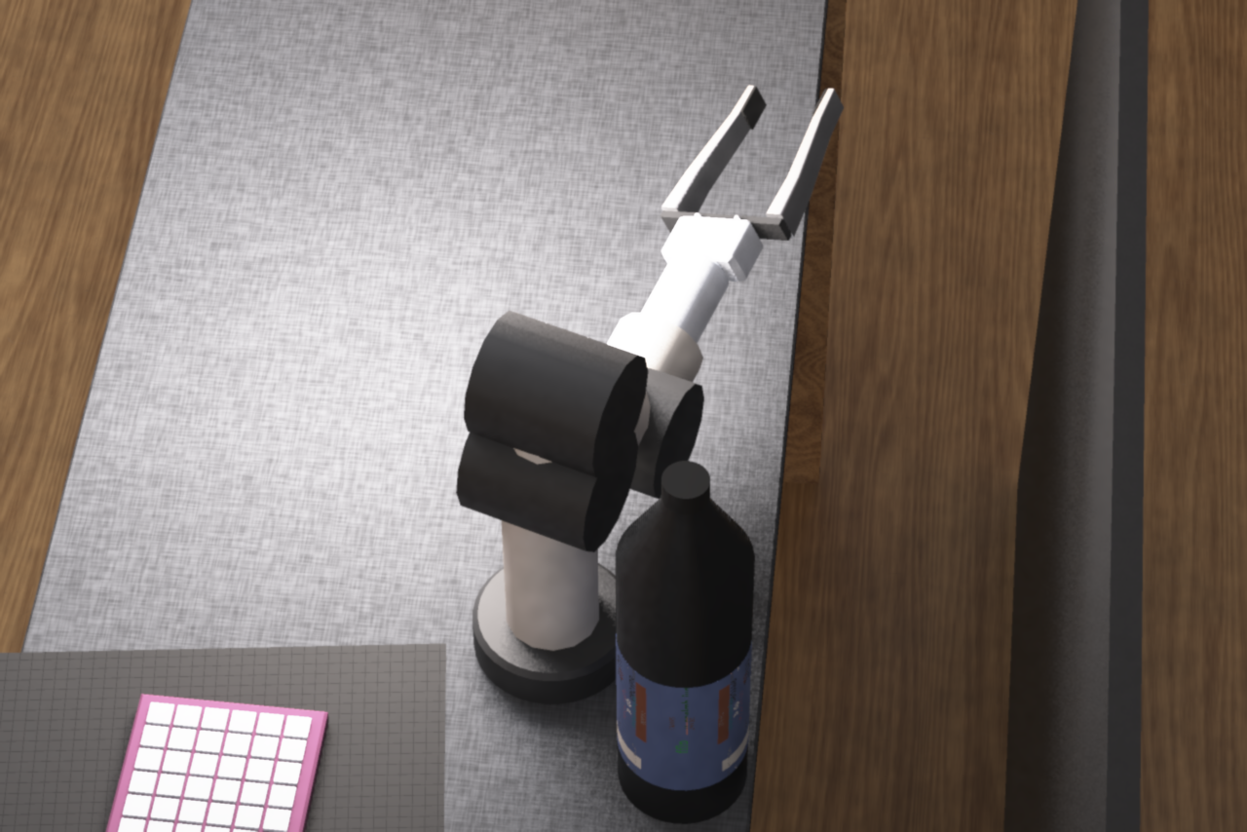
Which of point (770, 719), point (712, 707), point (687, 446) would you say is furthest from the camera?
point (770, 719)

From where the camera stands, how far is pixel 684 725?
2307mm

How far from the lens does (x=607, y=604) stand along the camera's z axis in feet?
8.102

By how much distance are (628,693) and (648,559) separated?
134mm

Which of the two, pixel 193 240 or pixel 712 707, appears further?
pixel 193 240

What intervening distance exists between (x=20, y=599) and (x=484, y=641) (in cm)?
130.1

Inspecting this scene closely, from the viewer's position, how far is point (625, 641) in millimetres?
2273

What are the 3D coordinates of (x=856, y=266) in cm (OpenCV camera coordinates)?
(25.7, -16.5, 393.4)

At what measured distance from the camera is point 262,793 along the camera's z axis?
7.844 ft

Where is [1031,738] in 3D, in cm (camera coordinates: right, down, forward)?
(34.9, 27.6, 305.8)

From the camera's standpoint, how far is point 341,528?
8.395 feet

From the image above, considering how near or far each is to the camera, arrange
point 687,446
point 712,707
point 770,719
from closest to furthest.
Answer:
1. point 712,707
2. point 687,446
3. point 770,719

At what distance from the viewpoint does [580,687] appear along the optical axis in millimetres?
2444

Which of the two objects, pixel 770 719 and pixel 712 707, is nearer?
pixel 712 707

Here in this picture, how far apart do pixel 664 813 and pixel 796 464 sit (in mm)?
1351

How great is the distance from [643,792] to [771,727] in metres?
1.163

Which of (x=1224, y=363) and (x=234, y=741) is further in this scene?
(x=1224, y=363)

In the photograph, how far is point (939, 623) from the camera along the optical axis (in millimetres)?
3617

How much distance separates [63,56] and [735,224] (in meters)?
1.807

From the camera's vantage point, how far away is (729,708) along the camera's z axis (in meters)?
2.311

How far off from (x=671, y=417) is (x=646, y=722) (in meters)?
0.222

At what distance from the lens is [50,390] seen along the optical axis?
3.825 meters

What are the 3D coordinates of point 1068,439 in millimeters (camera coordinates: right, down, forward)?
(352, 19, 2824)
